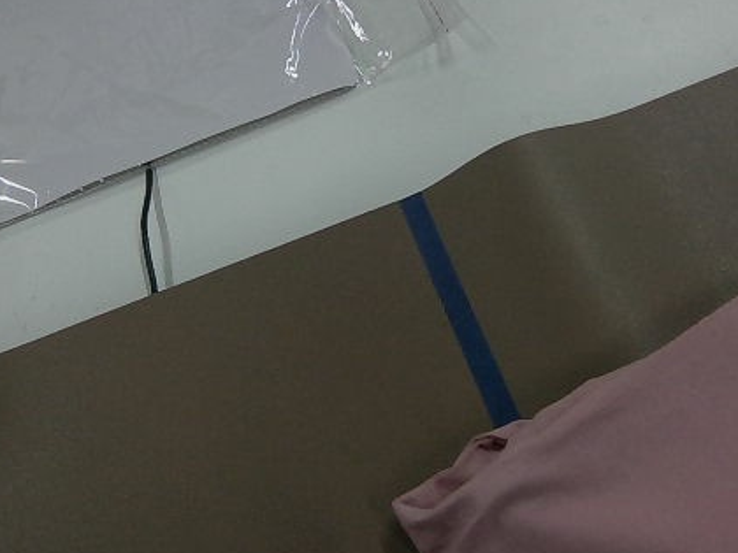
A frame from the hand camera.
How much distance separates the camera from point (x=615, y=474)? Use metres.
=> Close to 0.28 metres.
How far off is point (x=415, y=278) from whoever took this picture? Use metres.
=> 0.33 metres, roughly.
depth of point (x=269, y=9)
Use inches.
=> Somewhere near 22 inches.
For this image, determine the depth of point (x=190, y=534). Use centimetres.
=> 30 centimetres, roughly.
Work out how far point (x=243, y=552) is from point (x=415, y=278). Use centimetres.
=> 12 centimetres or so.
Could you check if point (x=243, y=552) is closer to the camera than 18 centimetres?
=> Nope.
